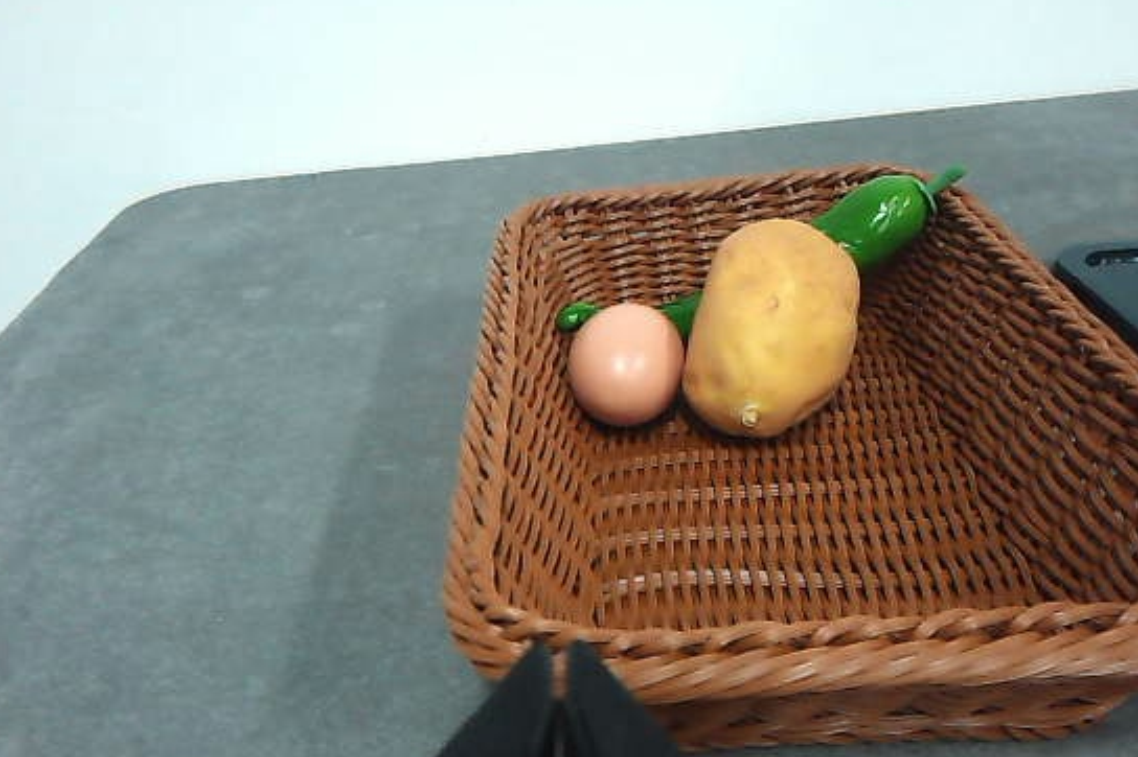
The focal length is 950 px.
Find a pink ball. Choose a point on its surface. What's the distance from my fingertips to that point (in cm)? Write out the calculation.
Where the fingertips would meet: pixel (567, 670), depth ≈ 12.3 cm
Pink ball: pixel (626, 364), depth ≈ 33.7 cm
Forward = object depth − fingertip depth = 33.7 − 12.3 = 21.4 cm
Right of the fingertips ≈ 2.3 cm
Down from the fingertips ≈ -5.7 cm
Straight-line distance = √(forward² + right² + down²) = √(21.4² + 2.3² + (-5.7)²) = 22.3 cm
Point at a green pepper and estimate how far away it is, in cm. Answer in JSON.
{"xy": [877, 218], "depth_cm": 38.9}
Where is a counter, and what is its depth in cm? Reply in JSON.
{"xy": [191, 569], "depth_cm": 33.3}
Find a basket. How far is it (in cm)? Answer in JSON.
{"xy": [795, 653], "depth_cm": 19.5}
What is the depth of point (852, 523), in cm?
30.9
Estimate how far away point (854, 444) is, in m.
0.344
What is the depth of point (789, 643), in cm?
19.5
